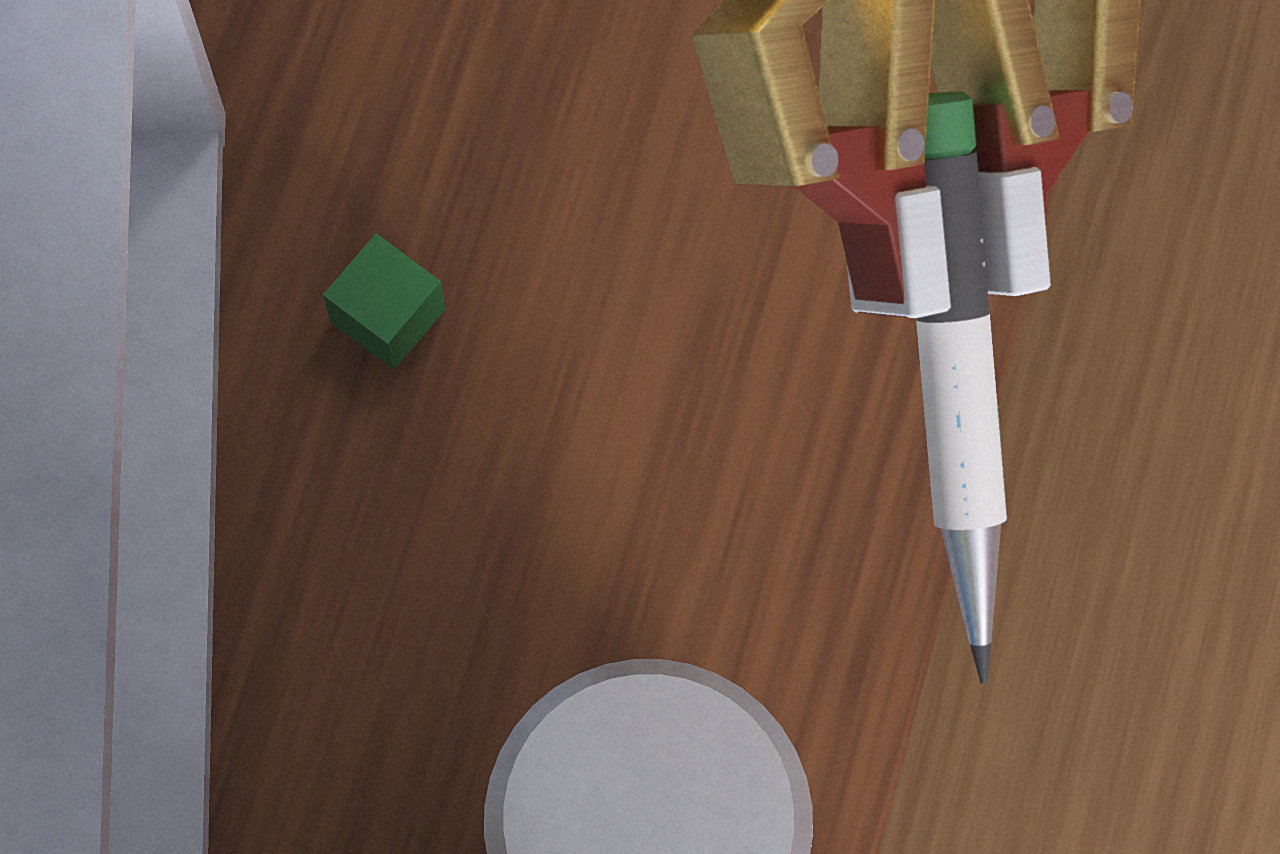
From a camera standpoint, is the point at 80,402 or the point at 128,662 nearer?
the point at 80,402

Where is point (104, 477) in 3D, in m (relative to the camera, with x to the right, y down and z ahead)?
(-0.105, 0.010, 0.542)

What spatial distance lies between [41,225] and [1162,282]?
107.8cm

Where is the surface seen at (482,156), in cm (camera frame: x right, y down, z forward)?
(-4.1, -7.1, 72.0)

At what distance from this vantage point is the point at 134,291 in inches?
27.49

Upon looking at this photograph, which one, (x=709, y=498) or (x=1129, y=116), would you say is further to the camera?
(x=709, y=498)

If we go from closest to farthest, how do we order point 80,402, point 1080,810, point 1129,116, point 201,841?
point 1129,116
point 80,402
point 201,841
point 1080,810

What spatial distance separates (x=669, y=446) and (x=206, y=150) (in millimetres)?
142

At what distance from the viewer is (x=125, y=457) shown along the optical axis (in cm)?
68.5

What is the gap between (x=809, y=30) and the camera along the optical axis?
28.83 inches

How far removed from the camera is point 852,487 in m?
0.69

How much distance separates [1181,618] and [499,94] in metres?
0.86

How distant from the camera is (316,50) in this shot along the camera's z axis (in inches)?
28.69

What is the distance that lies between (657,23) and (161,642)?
0.687ft

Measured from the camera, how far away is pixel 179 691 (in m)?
0.67

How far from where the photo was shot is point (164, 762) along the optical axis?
663 millimetres

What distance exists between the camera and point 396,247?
71.3 cm
